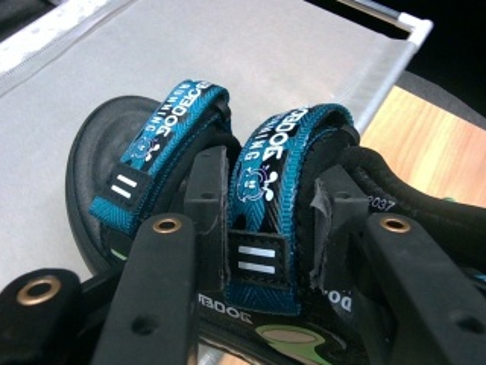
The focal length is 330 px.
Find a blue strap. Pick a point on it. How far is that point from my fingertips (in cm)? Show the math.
Where the fingertips would meet: at (253, 168), depth ≈ 10.8 cm
Blue strap: at (123, 204), depth ≈ 10.6 cm
Forward = object depth - fingertip depth = 10.6 - 10.8 = -0.2 cm
Right of the fingertips ≈ -4.2 cm
Down from the fingertips ≈ 1.2 cm
Distance = sqrt(forward^2 + right^2 + down^2) = sqrt((-0.2)^2 + (-4.2)^2 + 1.2^2) = 4.4 cm
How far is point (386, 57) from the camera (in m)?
0.262
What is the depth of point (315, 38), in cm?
27.4
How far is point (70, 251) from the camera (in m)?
0.192
